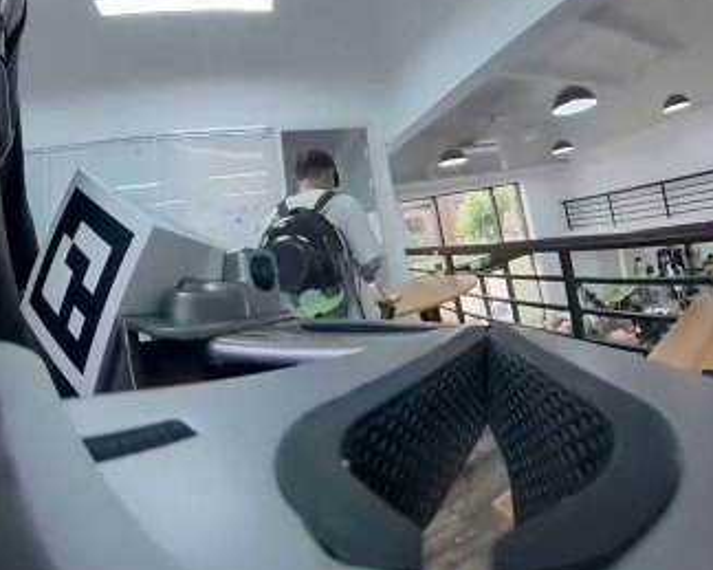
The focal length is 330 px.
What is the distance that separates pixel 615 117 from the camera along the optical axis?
15.621ft

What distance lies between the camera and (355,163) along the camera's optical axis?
11.510ft

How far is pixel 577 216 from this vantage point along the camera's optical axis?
6.41 meters

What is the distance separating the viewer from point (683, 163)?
12.556 ft

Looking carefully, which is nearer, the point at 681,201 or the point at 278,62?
the point at 278,62

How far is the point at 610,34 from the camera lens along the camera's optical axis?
287.4 cm

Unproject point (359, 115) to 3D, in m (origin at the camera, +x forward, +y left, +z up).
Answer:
(3.162, 0.055, 1.673)

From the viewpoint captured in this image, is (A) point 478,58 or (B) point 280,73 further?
(B) point 280,73

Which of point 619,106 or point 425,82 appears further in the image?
point 619,106

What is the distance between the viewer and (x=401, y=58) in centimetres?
263.0

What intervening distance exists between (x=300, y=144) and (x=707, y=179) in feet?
22.24

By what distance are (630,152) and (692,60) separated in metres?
2.33

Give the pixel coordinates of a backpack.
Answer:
(315, 240)

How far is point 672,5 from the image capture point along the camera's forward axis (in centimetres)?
195.2

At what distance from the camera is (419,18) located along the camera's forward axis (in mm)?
2175

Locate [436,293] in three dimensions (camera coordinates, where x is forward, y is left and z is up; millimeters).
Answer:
(2153, -499, -69)

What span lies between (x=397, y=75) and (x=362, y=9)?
851 millimetres

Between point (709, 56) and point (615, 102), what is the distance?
7.281 feet
